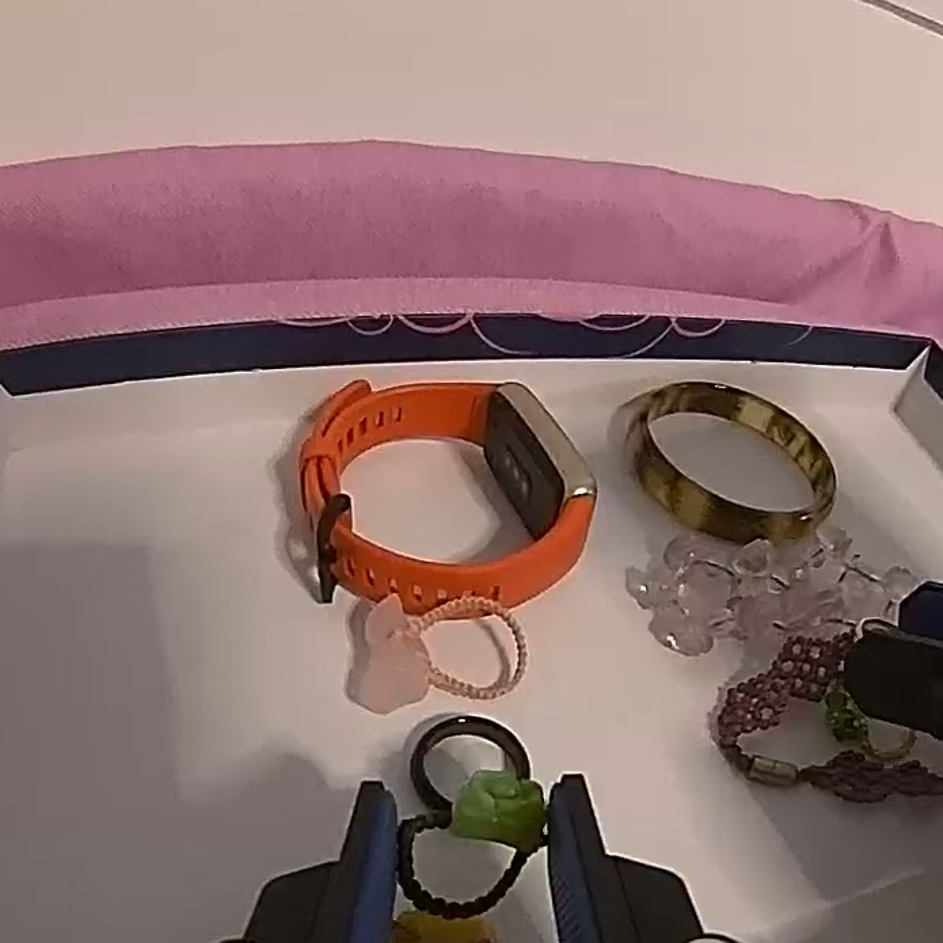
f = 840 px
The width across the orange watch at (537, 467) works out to 2.5 inches.
